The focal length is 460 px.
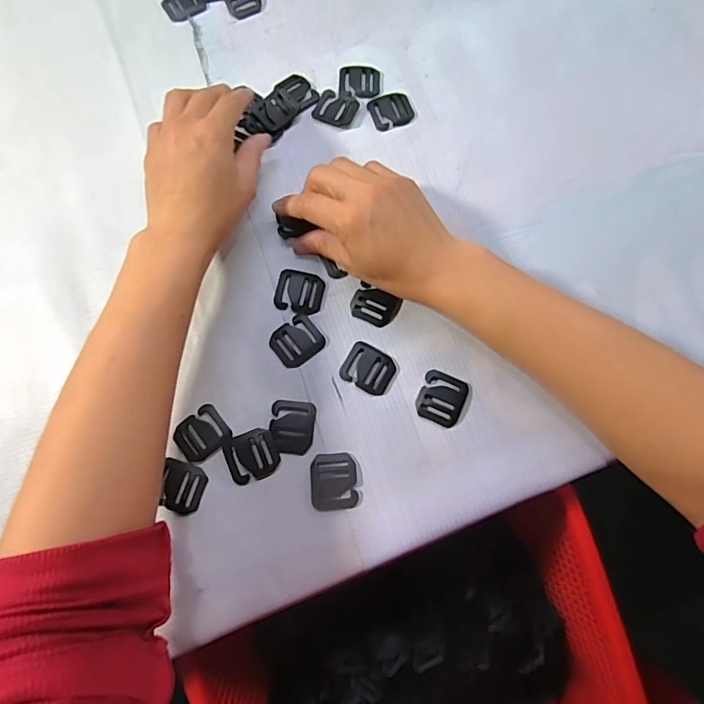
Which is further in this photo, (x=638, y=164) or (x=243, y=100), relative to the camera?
(x=638, y=164)

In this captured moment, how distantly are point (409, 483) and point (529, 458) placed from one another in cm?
8.3

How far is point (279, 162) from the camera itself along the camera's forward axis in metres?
0.366

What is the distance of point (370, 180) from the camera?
0.980 feet

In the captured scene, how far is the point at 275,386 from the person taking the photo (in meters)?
0.325

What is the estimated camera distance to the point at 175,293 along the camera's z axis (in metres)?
0.265

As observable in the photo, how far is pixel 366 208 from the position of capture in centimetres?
28.5

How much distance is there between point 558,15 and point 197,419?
1.510 ft

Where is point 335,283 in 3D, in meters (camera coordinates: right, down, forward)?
(-0.014, -0.052, 0.345)

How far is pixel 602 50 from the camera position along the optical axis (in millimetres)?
398

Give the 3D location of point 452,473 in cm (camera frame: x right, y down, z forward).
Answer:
(6.7, 8.1, 31.7)

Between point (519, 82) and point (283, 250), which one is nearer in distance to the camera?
point (283, 250)

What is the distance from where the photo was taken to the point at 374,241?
0.286m

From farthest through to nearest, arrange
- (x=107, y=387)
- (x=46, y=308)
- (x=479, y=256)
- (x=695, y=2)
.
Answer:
1. (x=695, y=2)
2. (x=46, y=308)
3. (x=479, y=256)
4. (x=107, y=387)

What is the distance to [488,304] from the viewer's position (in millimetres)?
287

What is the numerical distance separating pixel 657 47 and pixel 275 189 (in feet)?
1.164

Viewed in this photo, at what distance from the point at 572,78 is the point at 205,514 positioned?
1.480 ft

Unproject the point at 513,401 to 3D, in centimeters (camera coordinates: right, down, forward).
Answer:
(11.2, 3.4, 33.1)

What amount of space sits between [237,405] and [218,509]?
0.228 feet

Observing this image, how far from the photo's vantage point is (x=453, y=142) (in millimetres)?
372

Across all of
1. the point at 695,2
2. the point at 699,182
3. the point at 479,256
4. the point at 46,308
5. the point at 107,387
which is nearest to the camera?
the point at 107,387

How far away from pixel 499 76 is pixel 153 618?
1.491ft

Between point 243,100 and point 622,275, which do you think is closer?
point 243,100
